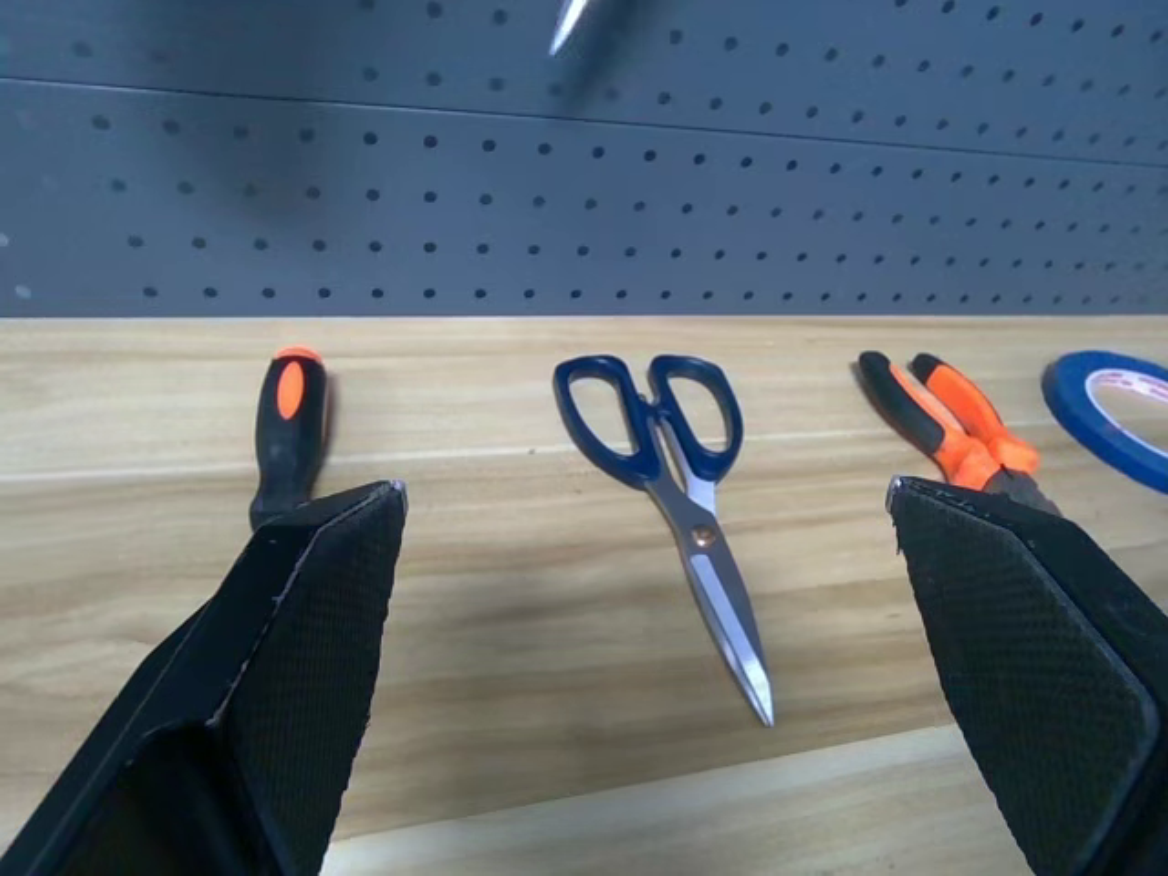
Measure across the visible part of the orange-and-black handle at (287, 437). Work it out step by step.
Real size: about 2.3 cm
Edges: (257, 436), (324, 440)
Size in pixels = sqrt((324 - 257)^2 + (440 - 436)^2) = 67 px
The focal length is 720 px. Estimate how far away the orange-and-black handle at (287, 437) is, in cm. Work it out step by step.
Distance = focal length * real size / size in pixels = 720 * 2.3 / 67 = 24.7 cm
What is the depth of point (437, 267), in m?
0.34
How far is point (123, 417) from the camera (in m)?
0.28
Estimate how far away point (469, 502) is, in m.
0.27
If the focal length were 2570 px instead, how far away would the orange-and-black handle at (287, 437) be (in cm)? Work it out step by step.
Distance = focal length * real size / size in pixels = 2570 * 2.3 / 67 = 88.2 cm
